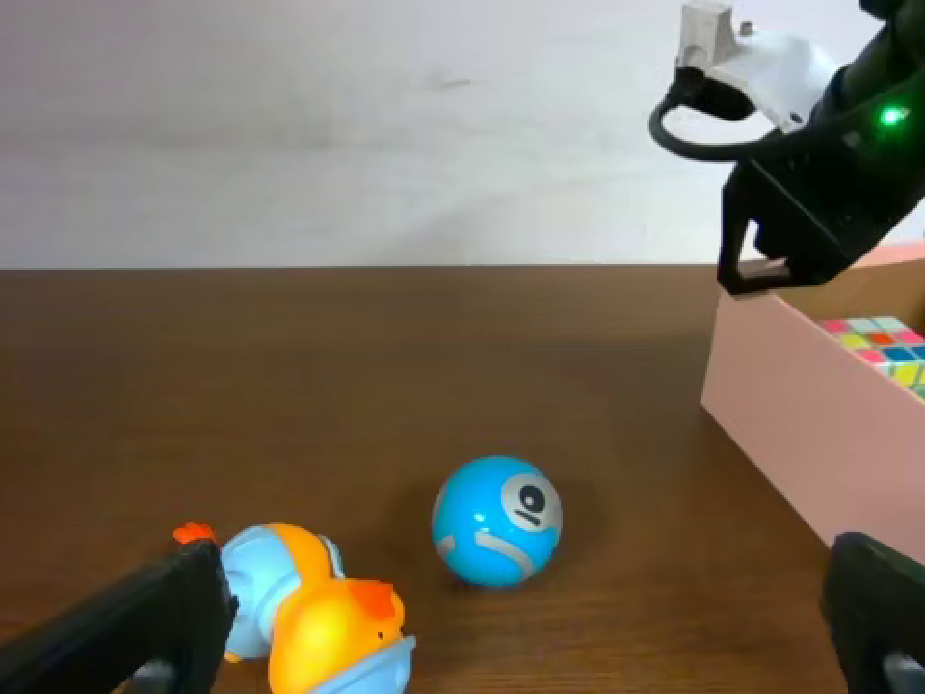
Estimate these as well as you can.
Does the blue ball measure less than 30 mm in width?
no

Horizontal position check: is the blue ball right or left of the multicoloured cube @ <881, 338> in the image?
left

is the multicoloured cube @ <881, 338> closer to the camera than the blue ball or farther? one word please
farther

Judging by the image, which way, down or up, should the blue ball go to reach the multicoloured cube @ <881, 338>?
up

